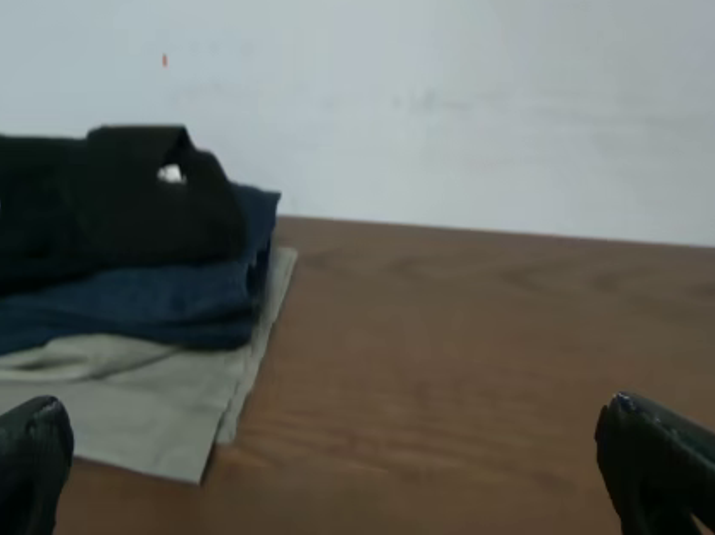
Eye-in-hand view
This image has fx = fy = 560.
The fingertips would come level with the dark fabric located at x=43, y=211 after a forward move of 0.272 m.
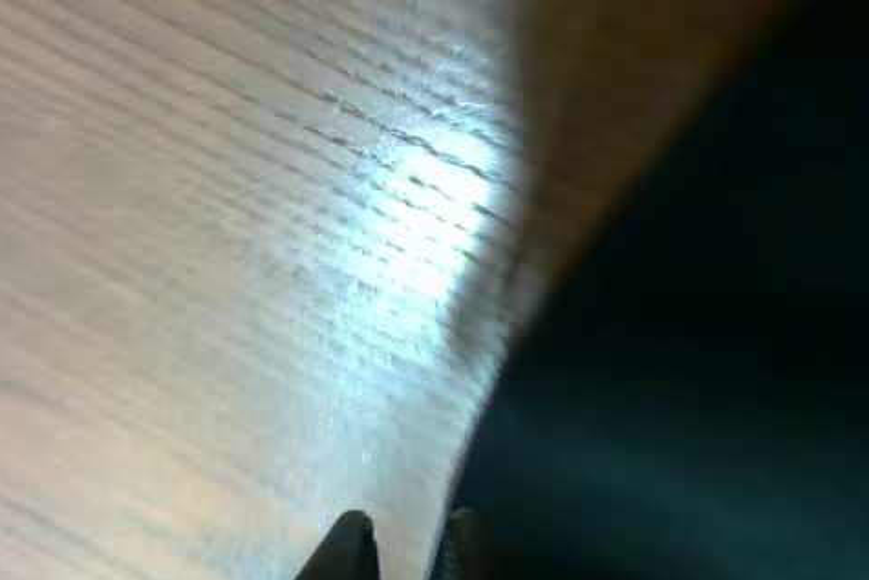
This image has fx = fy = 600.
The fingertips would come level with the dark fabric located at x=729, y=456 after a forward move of 0.018 m.
